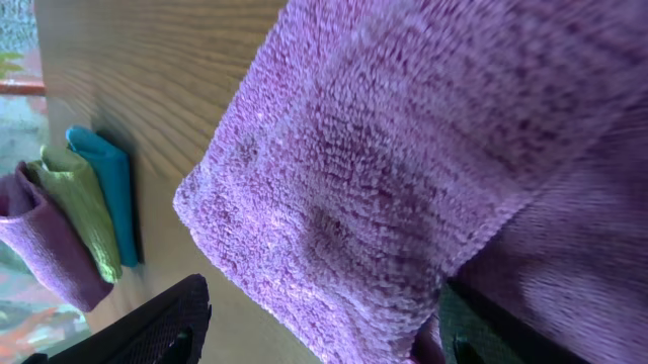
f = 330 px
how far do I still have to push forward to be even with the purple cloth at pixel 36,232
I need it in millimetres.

151 mm

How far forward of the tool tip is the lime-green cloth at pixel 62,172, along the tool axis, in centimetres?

20.4 cm

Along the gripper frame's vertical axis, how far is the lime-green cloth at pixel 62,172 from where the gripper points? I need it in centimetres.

4.7 cm down

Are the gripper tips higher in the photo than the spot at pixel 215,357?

yes

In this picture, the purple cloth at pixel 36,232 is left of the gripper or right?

left

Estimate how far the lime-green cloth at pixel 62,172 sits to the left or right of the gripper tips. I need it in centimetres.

24.2 cm to the left

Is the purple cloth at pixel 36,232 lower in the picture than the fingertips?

no

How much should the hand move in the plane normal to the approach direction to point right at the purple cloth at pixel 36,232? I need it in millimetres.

233 mm to the left, 77 mm down

